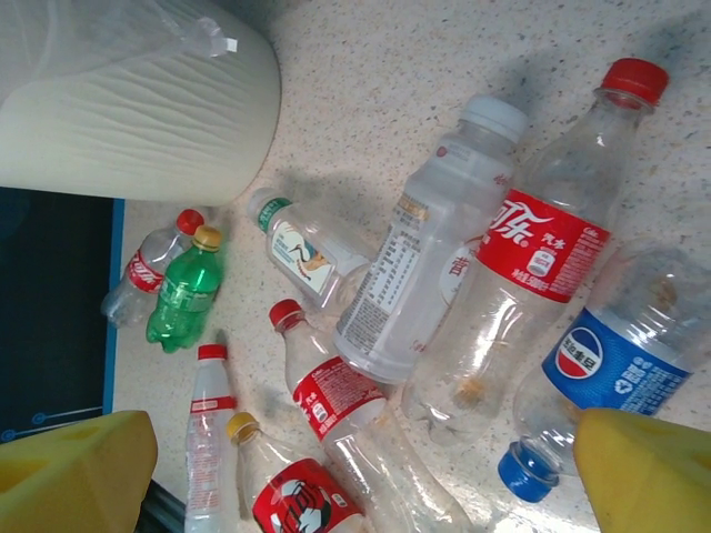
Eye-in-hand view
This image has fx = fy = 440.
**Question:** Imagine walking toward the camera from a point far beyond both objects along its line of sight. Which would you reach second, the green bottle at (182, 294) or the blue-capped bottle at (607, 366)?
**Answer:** the blue-capped bottle

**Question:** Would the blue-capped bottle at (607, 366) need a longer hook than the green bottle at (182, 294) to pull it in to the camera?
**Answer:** no

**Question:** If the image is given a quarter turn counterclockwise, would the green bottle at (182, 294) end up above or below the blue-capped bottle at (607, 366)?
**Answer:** below

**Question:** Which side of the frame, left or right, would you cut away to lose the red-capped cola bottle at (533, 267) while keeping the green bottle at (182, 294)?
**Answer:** right

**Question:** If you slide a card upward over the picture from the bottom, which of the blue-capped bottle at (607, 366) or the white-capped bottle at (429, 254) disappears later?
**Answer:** the white-capped bottle

